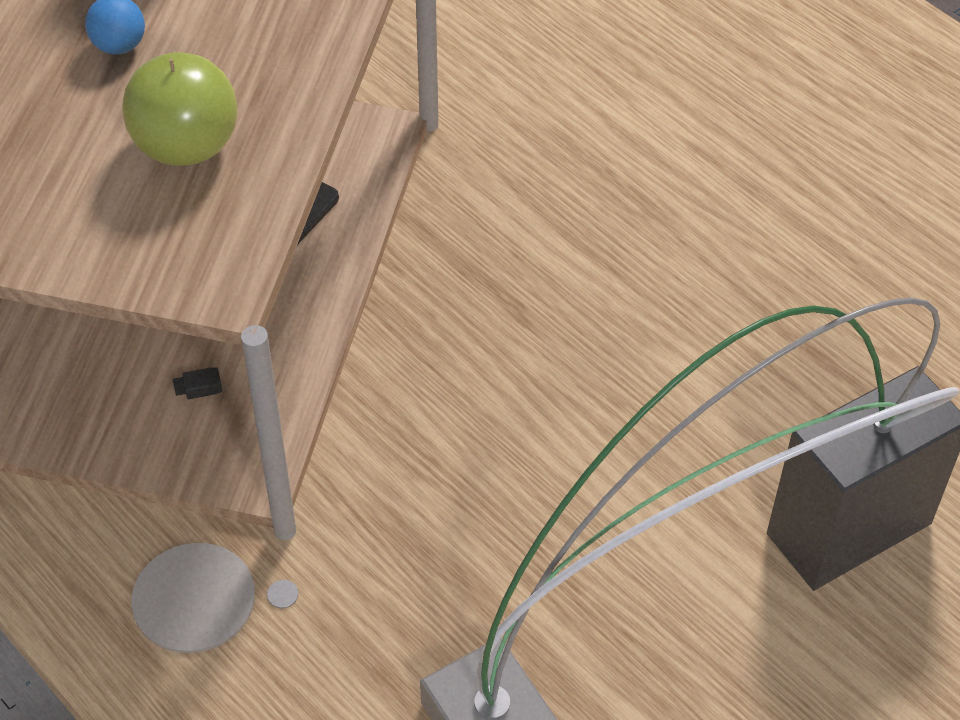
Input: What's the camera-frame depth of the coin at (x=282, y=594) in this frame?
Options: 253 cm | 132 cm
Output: 132 cm
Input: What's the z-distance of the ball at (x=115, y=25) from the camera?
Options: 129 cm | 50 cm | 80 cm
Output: 129 cm
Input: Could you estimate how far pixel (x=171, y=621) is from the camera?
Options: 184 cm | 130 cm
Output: 130 cm
